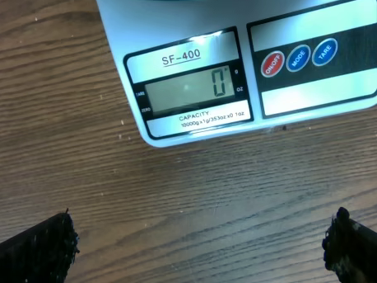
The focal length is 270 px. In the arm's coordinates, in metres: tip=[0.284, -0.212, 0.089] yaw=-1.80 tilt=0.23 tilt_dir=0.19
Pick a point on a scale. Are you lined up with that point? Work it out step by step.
Scale: at (255, 77)
Spot straight below the gripper: (219, 148)
Gap right in the picture ~ 0.022 m
Gap up in the picture ~ 0.051 m
Picture right, in the arm's axes = (cos(yaw), sin(yaw)) = (cos(-1.80), sin(-1.80)) = (-0.227, -0.974)
Picture up, in the arm's axes = (-sin(yaw), cos(yaw)) = (0.974, -0.227)
Move = gap right * picture right + gap up * picture up = 0.022 * (-0.227, -0.974) + 0.051 * (0.974, -0.227) = (0.045, -0.033) m
Goal = tip + move = (0.284, -0.212) + (0.045, -0.033) = (0.329, -0.245) m
Distance to move = sqrt(0.045**2 + (-0.033)**2) = 0.056 m
Lined up (within 0.02 m)? 0.056 >= 0.02, so no
